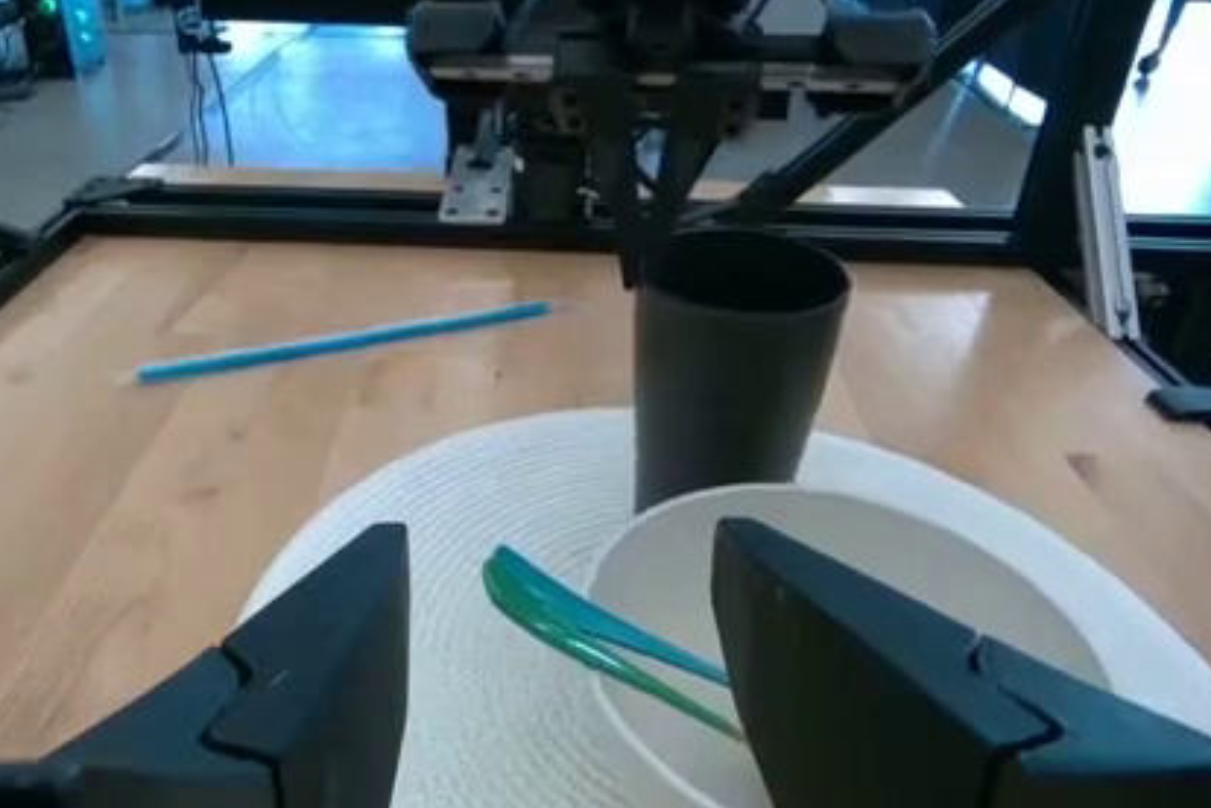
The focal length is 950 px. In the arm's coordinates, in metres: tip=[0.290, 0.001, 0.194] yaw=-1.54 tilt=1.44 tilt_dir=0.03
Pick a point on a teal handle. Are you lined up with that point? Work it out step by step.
Teal handle: at (513, 598)
Spot straight below the gripper: below the image
Gap right in the image ≈ 0.004 m
Gap up in the image ≈ 0.112 m
Image right, in the arm's axes = (cos(yaw), sin(yaw)) = (cos(-1.54), sin(-1.54)) = (0.031, -1.000)
Image up, in the arm's axes = (-sin(yaw), cos(yaw)) = (1.000, 0.031)
Move = gap right · image right + gap up · image up = 0.004 · (0.031, -1.000) + 0.112 · (1.000, 0.031) = (0.112, -0.001) m
Target = tip + move = (0.290, 0.001) + (0.112, -0.001) = (0.402, 0.000) m
Length of the move = √(0.112² + (-0.001)²) = 0.112 m
Lined up (within 0.02 m)? 0.112 ≥ 0.02, so no
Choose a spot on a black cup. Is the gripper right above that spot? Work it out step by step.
Black cup: at (741, 285)
Spot straight below the gripper: below the image
Gap right in the image ≈ 0.101 m
Gap up in the image ≈ 0.268 m
Image right, in the arm's axes = (cos(yaw), sin(yaw)) = (cos(-1.54), sin(-1.54)) = (0.031, -1.000)
Image up, in the arm's axes = (-sin(yaw), cos(yaw)) = (1.000, 0.031)
Move = gap right · image right + gap up · image up = 0.101 · (0.031, -1.000) + 0.268 · (1.000, 0.031) = (0.271, -0.093) m
Target = tip + move = (0.290, 0.001) + (0.271, -0.093) = (0.561, -0.092) m
Length of the move = √(0.271² + (-0.093)²) = 0.287 m
Lined up (within 0.02 m)? 0.287 ≥ 0.02, so no
